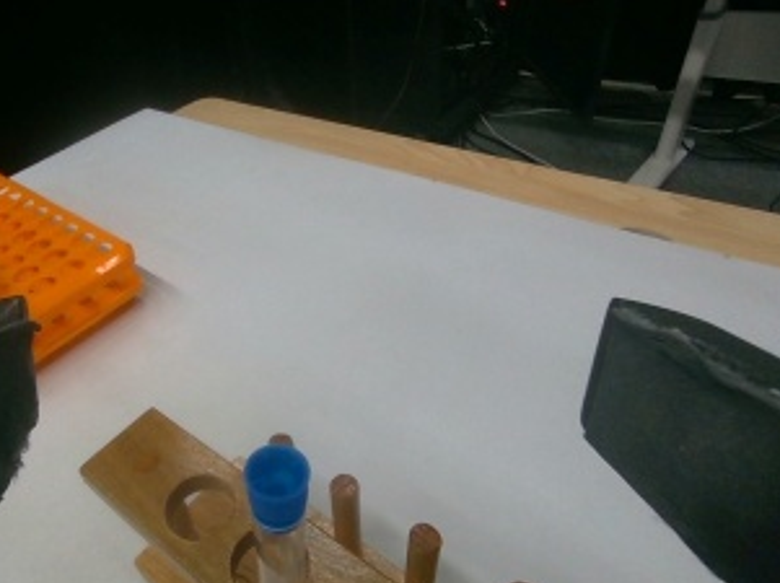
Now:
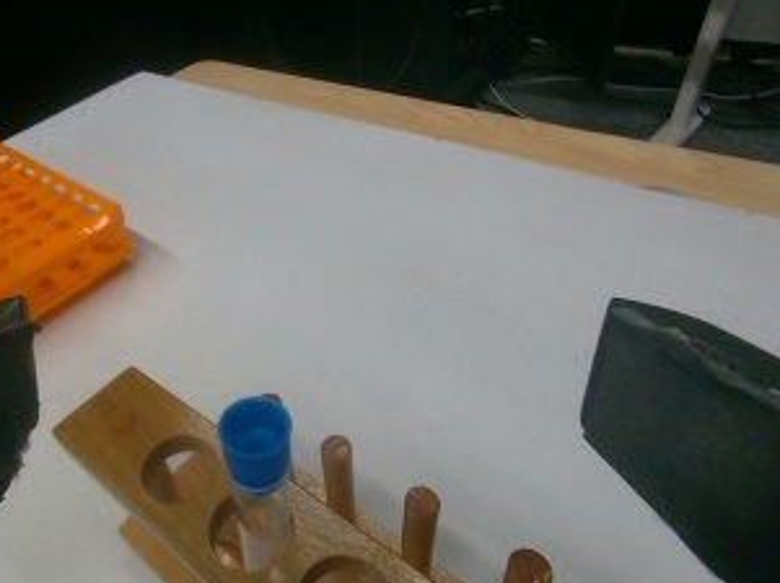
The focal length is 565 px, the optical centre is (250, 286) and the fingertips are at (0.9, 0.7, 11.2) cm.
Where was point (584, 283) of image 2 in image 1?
[574, 324]
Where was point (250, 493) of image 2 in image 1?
[270, 531]
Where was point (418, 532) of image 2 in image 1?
[421, 567]
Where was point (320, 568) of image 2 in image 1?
out of view
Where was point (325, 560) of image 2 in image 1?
out of view
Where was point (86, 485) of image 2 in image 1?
[102, 519]
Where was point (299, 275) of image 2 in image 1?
[304, 314]
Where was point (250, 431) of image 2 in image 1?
[272, 476]
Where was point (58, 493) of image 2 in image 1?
[76, 527]
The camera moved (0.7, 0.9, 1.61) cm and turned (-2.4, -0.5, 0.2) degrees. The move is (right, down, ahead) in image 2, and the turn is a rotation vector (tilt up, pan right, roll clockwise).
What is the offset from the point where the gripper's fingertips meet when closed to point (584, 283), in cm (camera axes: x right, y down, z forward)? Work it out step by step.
Match in image 1: (574, 324)
Lens distortion: small
With the camera's turn undone = (574, 324) rotated by (2.4, 0.5, -0.2) degrees = (580, 299)
Parallax in y = 299 - 283 = 16 px
Pixels from centre = 299 - 286 = 13 px
Depth = (focal length * move down - pixels from centre * move ahead) / parallax = (565 * 0.9 - 13 * 1.61) / 16 = (508.5 - 20.93) / 16 = 487.57 / 16 = 30.5 cm
Right of the camera = (x - centre x) * depth / focal length = (584 - 250) * 30.5 / 565 = 18.0 cm
Down from the camera = (y - centre y) * depth / focal length = (283 - 286) * 30.5 / 565 = -0.2 cm
Offset = (right, down, depth) - fingertips = (18.0, -0.2, 30.5) - (0.9, 0.7, 11.2) = (17.1, -0.9, 19.3) cm
Between the fingers? no
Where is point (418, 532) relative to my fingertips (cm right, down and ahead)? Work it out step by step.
Match in image 1: (421, 567)
Lens distortion: small
With the camera's turn undone = (421, 567) rotated by (2.4, 0.5, -0.2) degrees = (424, 538)
Parallax in x = 424 - 418 = 6 px, too small to triangulate
Estimated depth ≈ 15.8 cm
Right of the camera = (x - centre x) * depth / focal length = (418 - 250) * 15.8 / 565 = 4.7 cm
Down from the camera = (y - centre y) * depth / focal length = (532 - 286) * 15.8 / 565 = 6.9 cm
Offset = (right, down, depth) - fingertips = (4.7, 6.9, 15.8) - (0.9, 0.7, 11.2) = (3.8, 6.2, 4.6) cm
Between the fingers? no
